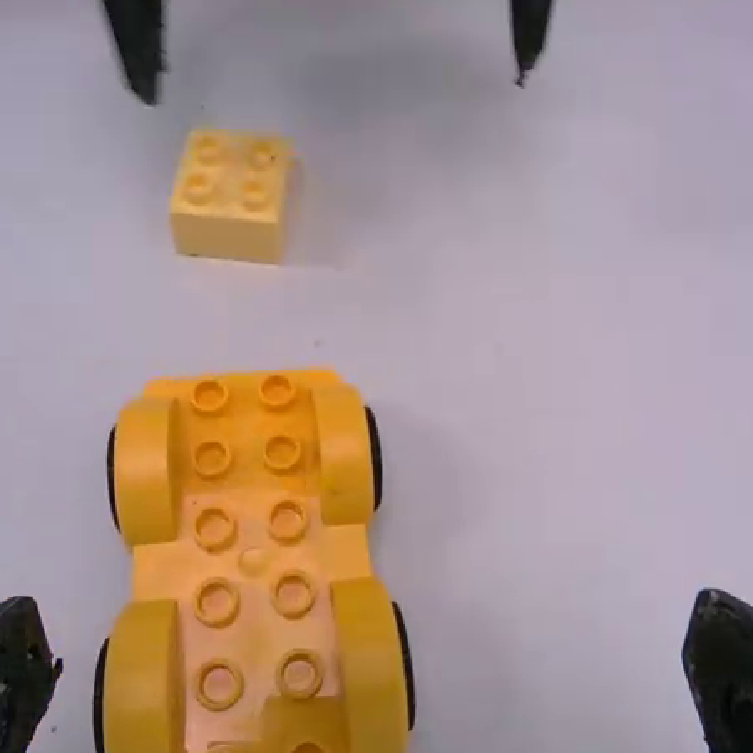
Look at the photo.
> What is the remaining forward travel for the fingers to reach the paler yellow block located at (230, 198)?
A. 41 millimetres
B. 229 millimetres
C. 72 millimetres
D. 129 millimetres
D.
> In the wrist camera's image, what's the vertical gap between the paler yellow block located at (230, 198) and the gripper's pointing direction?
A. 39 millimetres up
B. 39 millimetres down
A.
